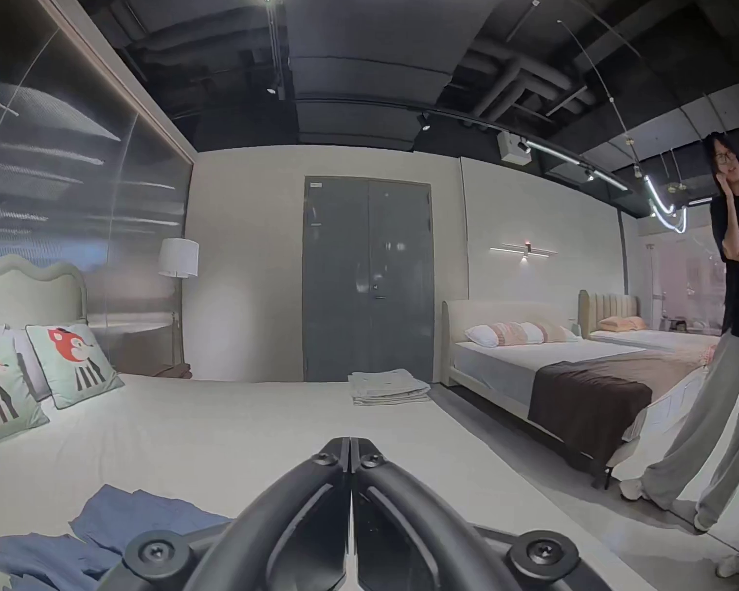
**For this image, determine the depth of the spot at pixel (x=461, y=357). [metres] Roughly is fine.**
roughly 2.6 meters

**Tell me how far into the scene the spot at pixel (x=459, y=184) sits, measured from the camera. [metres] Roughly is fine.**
roughly 3.2 meters

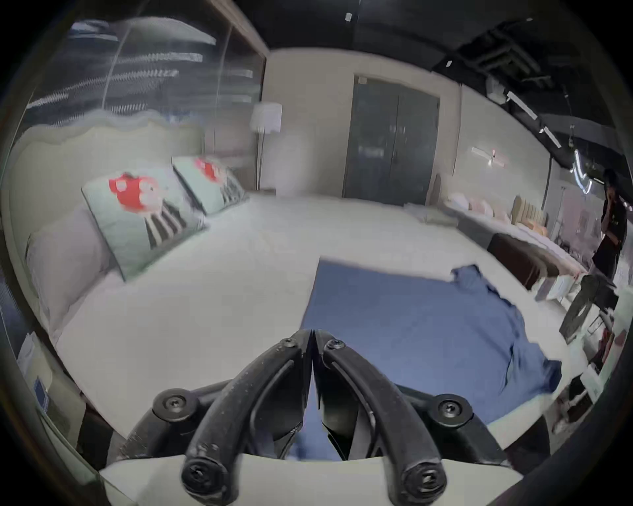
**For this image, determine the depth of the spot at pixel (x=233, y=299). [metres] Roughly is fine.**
roughly 0.4 meters

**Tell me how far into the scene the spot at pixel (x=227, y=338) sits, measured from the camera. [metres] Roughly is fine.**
roughly 0.3 meters

